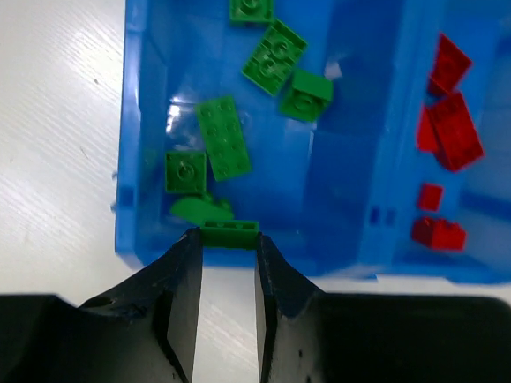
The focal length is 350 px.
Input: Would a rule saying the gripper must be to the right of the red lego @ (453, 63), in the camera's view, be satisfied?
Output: No
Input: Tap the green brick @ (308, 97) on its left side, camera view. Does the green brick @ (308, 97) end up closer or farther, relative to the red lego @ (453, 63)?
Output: Closer
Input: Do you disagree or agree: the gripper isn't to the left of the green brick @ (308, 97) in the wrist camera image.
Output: Disagree
